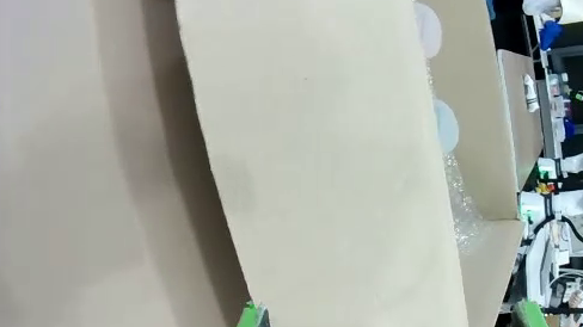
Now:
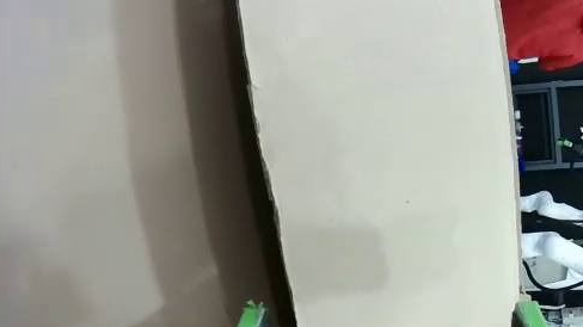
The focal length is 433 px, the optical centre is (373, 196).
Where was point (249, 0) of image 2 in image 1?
out of view
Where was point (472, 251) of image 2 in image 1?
[379, 126]
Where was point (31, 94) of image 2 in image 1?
[38, 18]
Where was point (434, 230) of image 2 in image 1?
[335, 104]
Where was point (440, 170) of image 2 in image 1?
[337, 55]
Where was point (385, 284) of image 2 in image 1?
[290, 144]
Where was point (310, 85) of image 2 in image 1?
out of view
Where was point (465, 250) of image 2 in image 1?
[371, 124]
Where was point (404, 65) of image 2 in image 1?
out of view
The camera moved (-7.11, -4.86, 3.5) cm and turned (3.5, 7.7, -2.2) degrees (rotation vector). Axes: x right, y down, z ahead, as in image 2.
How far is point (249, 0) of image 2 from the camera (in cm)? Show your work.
Match in image 1: out of view, so can't triangulate
Depth ≈ 12.2 cm
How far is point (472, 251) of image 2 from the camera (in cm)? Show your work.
Match in image 1: (379, 126)
Lens distortion: small
With the camera's turn undone = (379, 126) rotated by (-3.5, -7.7, 2.2) degrees = (323, 152)
Disparity in x = 323 − 472 = -149 px
Pixels from centre = 323 − 373 = -50 px
Depth = (focal length × move right − pixels from centre × move ahead) / disparity = (433 × (-7.11) − (-50) × 3.5) / (-149) = (-3078.63 − (-175)) / (-149) = -2903.63 / (-149) = 19.5 cm
